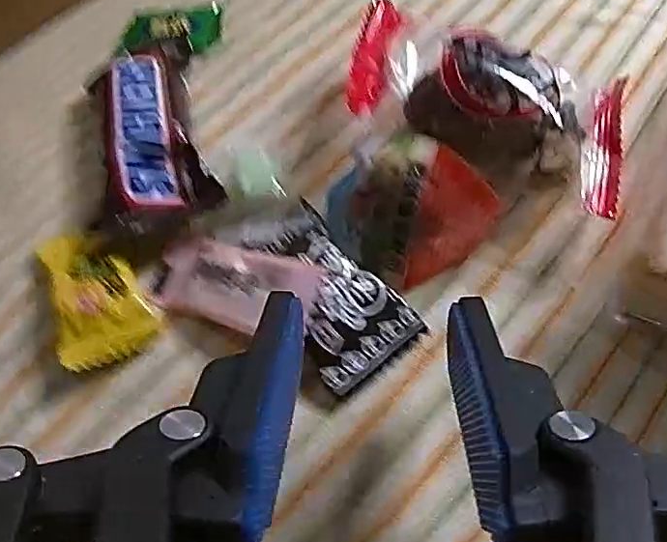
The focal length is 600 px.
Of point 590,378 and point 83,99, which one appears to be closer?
point 590,378

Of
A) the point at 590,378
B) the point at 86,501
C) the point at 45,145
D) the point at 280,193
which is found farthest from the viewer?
the point at 45,145

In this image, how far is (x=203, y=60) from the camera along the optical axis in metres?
0.200

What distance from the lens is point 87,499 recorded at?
0.243 feet

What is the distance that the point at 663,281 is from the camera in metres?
0.125

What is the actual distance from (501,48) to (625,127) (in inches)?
2.11

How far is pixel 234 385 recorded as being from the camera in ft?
0.310

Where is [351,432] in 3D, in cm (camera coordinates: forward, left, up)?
(14.5, -0.4, -4.0)

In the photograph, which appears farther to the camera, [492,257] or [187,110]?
[187,110]

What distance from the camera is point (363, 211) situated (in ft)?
0.508

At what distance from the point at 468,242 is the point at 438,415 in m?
0.046

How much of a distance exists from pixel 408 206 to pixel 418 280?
2.1 cm

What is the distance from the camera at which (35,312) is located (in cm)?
16.4

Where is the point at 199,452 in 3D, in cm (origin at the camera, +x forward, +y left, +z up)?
(8.0, 1.9, -2.6)

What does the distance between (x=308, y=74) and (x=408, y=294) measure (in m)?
0.085

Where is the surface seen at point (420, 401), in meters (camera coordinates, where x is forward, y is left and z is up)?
(0.146, -0.021, -0.033)

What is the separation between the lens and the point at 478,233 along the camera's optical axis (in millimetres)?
155

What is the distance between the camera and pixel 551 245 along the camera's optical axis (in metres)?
0.159

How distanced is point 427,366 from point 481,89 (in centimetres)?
7.3

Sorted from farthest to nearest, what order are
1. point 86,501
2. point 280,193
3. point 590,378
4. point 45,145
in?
point 45,145 > point 280,193 > point 590,378 > point 86,501

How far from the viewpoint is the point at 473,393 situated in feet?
0.309

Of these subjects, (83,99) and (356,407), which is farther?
(83,99)
